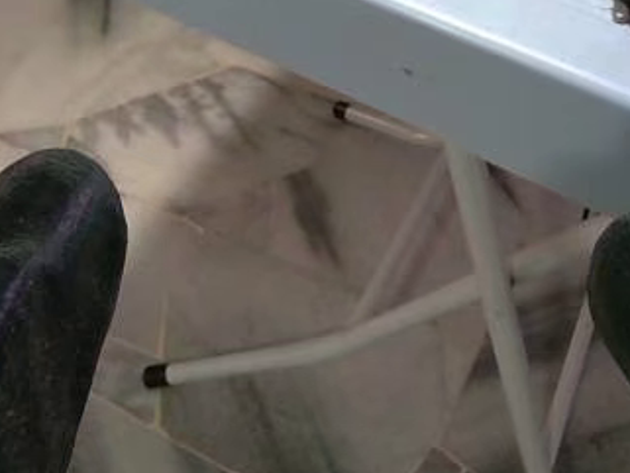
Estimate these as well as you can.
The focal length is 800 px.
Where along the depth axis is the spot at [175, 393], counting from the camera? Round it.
It's about 91 cm away.

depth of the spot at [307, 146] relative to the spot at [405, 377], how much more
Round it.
That's about 17 cm.

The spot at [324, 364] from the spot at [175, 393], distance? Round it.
Roughly 17 cm in a straight line.

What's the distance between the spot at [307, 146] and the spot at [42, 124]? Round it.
About 37 cm, straight-line.

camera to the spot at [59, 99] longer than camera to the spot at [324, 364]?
yes

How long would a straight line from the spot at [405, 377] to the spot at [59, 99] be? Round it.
Around 61 cm.

